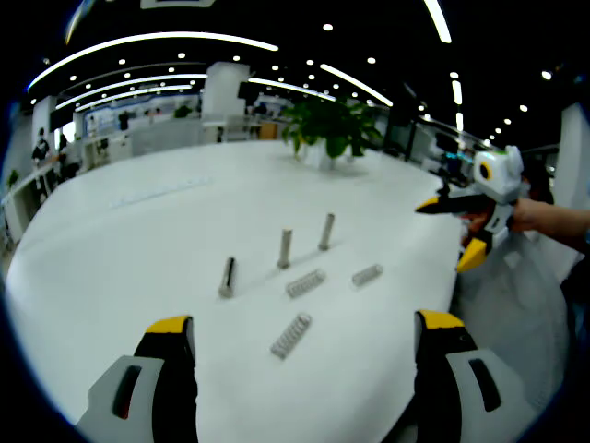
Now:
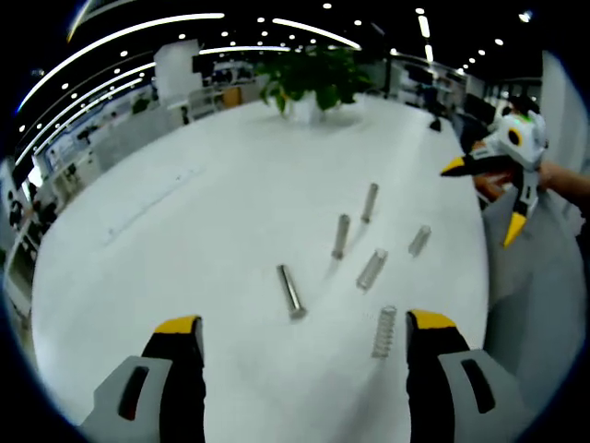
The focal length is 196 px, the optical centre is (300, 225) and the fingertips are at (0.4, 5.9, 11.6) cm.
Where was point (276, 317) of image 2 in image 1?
[211, 293]
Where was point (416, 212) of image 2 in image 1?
[376, 253]
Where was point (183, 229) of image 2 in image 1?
[177, 217]
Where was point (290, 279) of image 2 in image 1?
[234, 270]
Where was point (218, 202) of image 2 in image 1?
[212, 207]
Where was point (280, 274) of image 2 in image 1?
[228, 264]
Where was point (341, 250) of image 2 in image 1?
[286, 262]
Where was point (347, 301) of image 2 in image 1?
[271, 300]
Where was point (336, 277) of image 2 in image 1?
[272, 280]
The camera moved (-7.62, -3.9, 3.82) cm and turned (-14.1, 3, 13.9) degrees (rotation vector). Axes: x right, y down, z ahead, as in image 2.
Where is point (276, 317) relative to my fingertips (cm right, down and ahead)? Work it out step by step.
Same point in image 1: (211, 293)
Lens distortion: too large to triangulate
Depth ~ 17.5 cm
Right of the camera ~ -2.4 cm
Down from the camera ~ 8.8 cm
Offset = (right, down, depth) - fingertips = (-2.4, 8.8, 17.5) - (0.4, 5.9, 11.6) = (-2.8, 2.9, 5.9) cm
Would closing now pinch that exact spot? no
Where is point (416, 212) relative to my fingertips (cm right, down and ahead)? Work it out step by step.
Same point in image 1: (376, 253)
Lens distortion: too large to triangulate
Depth ~ 27.9 cm
Right of the camera ~ 18.8 cm
Down from the camera ~ -2.1 cm
Offset = (right, down, depth) - fingertips = (18.8, -2.1, 27.9) - (0.4, 5.9, 11.6) = (18.4, -8.0, 16.3) cm
Would closing now pinch that exact spot? no
